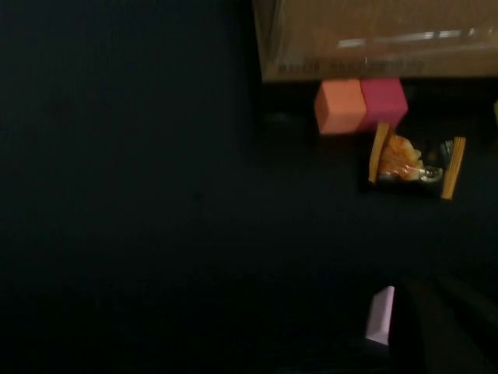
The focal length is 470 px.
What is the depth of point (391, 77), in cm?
48.0
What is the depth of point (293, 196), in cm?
41.4
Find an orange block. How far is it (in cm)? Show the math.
Location: (339, 103)
Edges: (338, 80), (342, 133)
Apparent size = sqrt((342 - 338)^2 + (133 - 80)^2) = 53 px
Physical size: about 4.9 cm
Depth = focal length * physical size / apparent size = 470 * 4.9 / 53 = 43.5 cm
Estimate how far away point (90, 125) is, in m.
0.427
